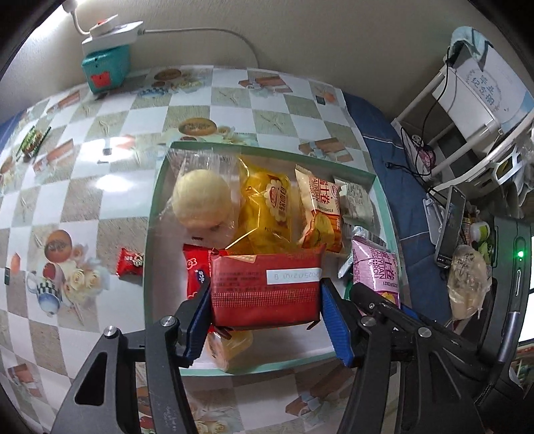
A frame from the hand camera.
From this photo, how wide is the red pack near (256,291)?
Roughly 3.9 centimeters
